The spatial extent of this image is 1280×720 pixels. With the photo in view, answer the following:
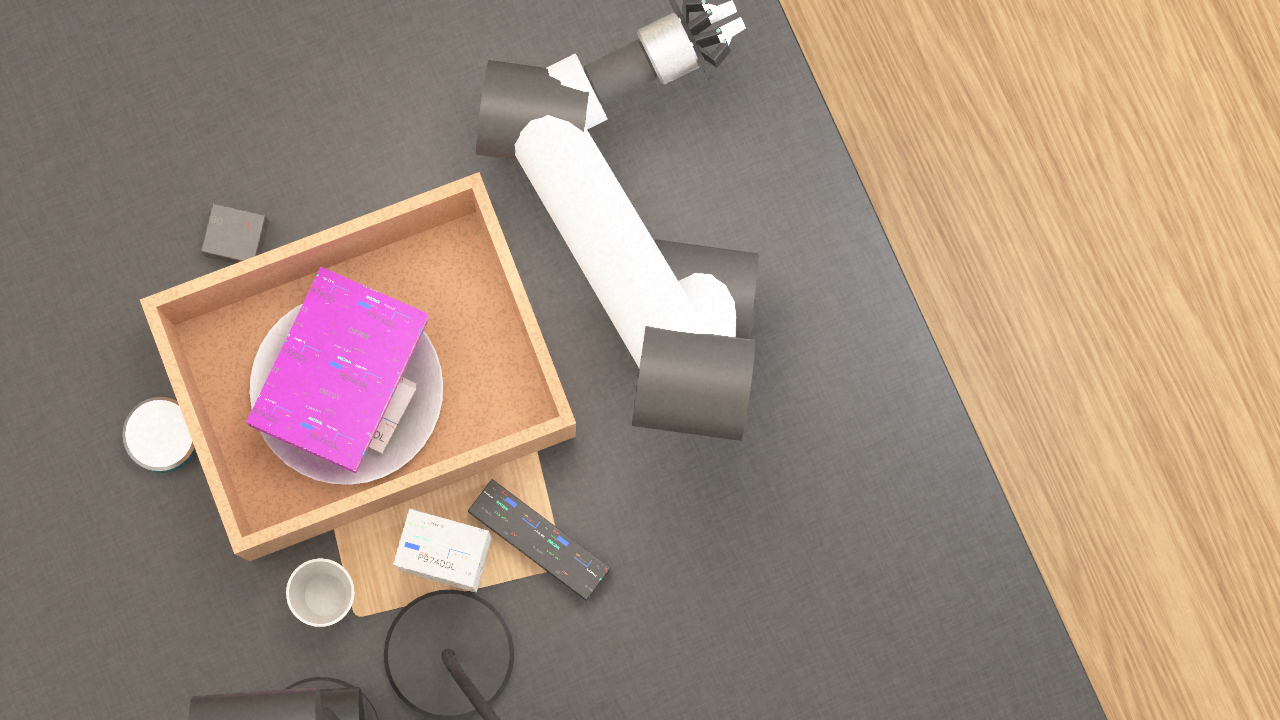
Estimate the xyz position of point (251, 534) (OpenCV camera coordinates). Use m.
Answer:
(-0.425, 0.191, 3.410)

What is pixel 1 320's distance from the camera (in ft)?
11.81

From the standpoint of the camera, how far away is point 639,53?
11.167 feet

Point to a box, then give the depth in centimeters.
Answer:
(234, 234), 357.3 centimeters

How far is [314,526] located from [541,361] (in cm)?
31.1

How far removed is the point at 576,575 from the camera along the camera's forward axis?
3544 mm

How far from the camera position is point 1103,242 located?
14.975 ft

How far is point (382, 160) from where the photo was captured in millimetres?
3632

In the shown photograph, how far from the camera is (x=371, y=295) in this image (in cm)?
350.2

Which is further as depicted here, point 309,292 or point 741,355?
point 309,292

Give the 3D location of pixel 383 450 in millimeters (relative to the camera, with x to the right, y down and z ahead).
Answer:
(-293, 103, 3560)

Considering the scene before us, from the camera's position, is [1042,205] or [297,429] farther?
[1042,205]

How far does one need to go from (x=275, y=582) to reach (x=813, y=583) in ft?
2.03

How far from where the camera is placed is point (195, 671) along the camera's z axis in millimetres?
3561

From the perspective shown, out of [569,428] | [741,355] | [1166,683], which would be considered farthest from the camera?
[1166,683]

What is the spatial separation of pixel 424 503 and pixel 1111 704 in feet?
4.38

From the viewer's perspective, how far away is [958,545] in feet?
11.81

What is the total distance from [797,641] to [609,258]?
1.860 feet
